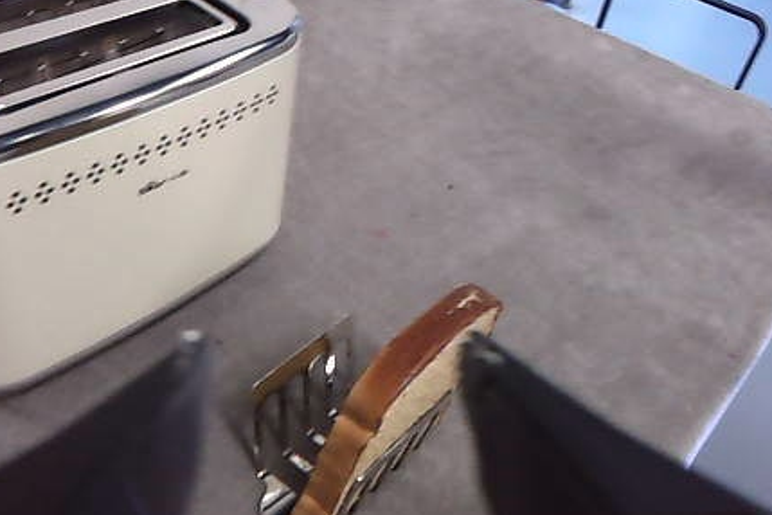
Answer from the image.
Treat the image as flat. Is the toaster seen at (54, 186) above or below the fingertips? above
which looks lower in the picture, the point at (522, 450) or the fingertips the point at (522, 450)
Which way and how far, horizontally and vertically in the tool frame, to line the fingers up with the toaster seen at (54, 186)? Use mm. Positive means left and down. [133, 59]
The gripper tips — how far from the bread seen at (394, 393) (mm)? 215
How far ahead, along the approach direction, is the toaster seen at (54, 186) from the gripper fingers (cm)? 24.8
